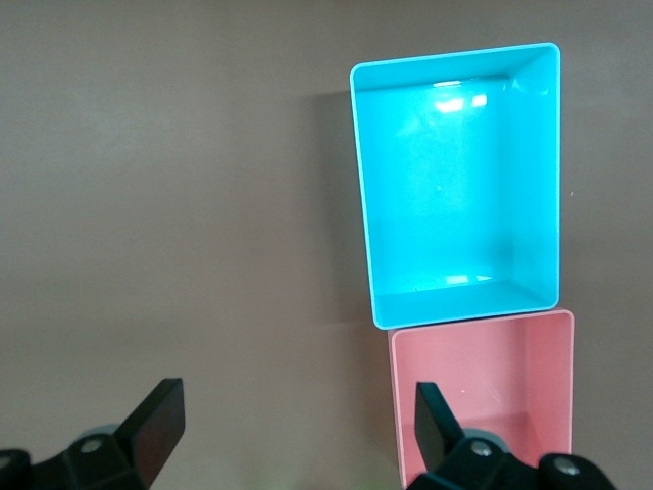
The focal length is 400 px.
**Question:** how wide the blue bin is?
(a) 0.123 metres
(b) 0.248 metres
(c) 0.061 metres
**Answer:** (b)

